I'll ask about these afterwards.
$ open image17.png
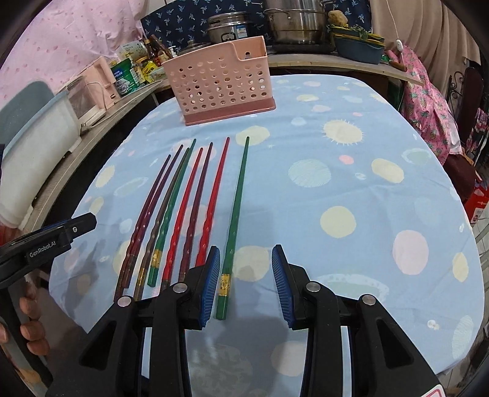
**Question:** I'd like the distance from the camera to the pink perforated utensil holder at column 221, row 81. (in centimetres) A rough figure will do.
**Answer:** 28

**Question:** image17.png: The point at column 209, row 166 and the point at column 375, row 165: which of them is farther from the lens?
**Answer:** point at column 209, row 166

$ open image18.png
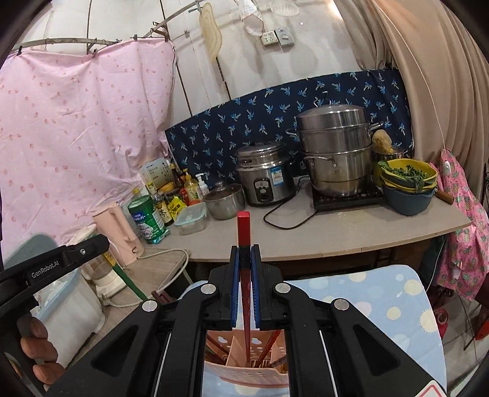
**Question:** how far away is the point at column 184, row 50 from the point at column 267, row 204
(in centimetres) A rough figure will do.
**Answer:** 115

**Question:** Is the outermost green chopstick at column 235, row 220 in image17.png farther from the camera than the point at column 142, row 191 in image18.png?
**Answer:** No

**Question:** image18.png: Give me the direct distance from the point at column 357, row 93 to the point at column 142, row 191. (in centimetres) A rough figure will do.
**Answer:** 129

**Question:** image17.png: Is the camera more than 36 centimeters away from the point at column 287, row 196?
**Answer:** No

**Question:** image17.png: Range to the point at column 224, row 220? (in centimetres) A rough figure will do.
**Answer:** 19

